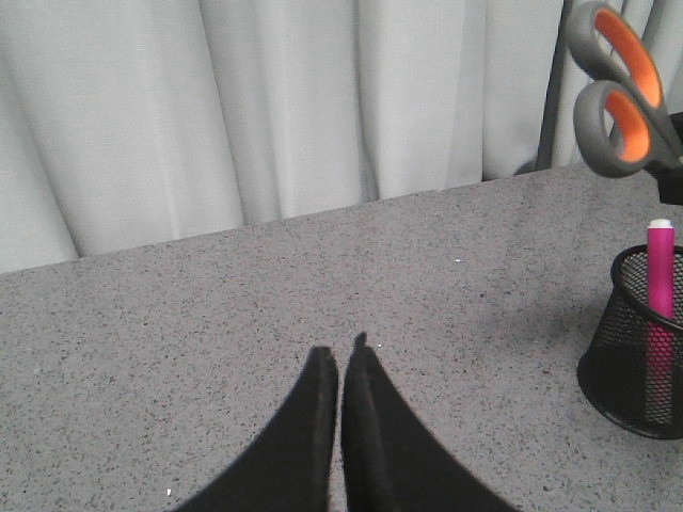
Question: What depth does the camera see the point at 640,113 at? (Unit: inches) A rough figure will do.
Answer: I'd estimate 9 in.

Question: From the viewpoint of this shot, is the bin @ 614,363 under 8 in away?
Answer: No

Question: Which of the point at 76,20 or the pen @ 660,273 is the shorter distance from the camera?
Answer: The pen @ 660,273 is closer.

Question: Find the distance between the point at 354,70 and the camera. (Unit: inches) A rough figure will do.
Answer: Somewhere near 20 in.

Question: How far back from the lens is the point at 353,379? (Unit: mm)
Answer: The camera is 95 mm from the point at 353,379.

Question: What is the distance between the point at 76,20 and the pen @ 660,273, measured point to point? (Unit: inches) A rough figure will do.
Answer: The distance is about 18 in.

